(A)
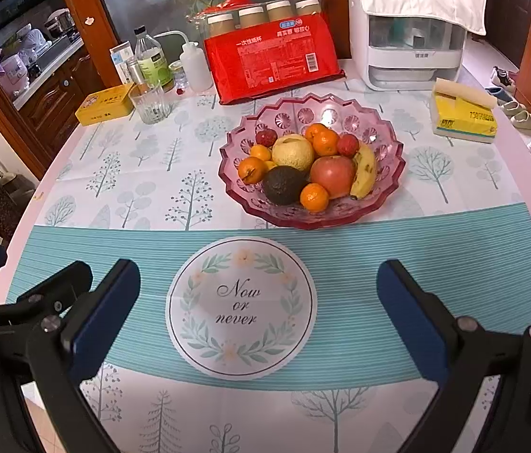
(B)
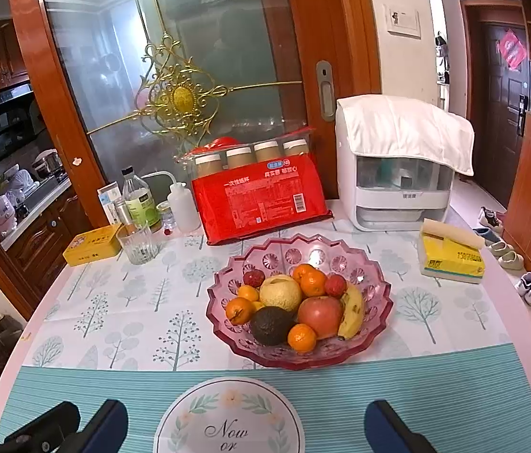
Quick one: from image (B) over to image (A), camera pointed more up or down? down
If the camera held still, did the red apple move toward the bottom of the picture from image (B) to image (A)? no
